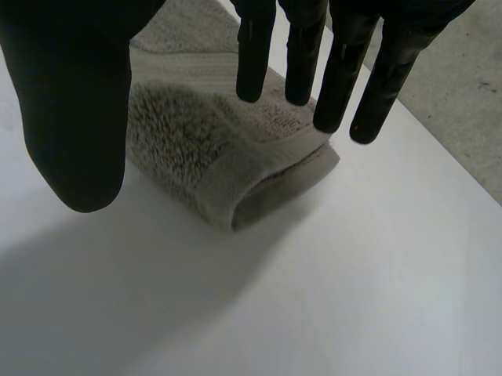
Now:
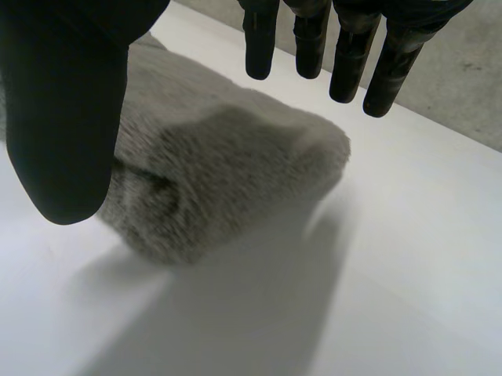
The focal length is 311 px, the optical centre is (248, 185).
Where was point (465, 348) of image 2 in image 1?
out of view
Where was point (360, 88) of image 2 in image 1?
hidden
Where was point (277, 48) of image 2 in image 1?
hidden
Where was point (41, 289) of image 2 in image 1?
out of view
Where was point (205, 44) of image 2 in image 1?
out of view
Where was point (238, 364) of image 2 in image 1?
out of view
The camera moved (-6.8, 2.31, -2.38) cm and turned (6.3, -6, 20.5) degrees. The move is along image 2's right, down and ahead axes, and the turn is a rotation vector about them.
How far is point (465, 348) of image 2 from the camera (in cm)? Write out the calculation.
Same point in image 1: out of view, so can't triangulate
Depth ≈ 16.1 cm
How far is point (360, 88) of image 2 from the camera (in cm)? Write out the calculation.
Same point in image 1: hidden, so can't triangulate
Depth ≈ 63.2 cm
